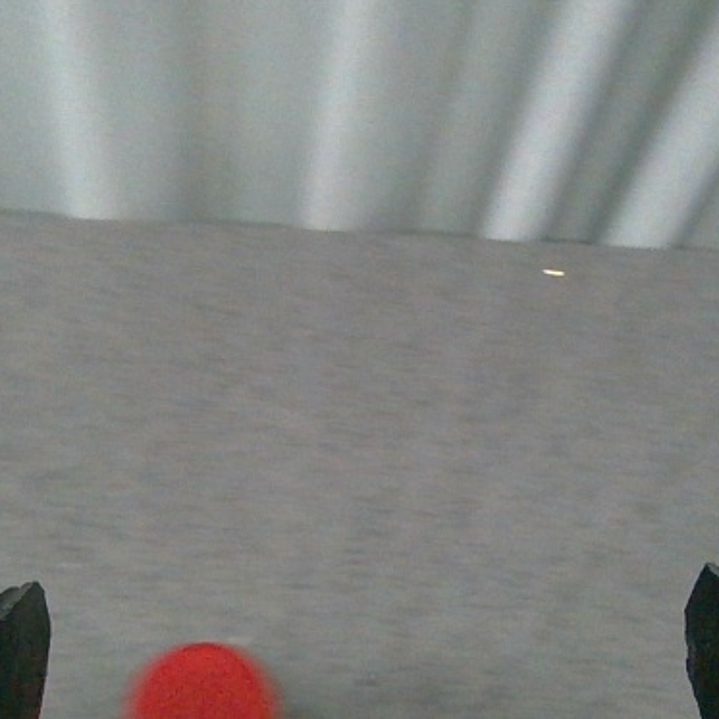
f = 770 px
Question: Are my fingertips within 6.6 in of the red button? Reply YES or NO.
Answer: YES

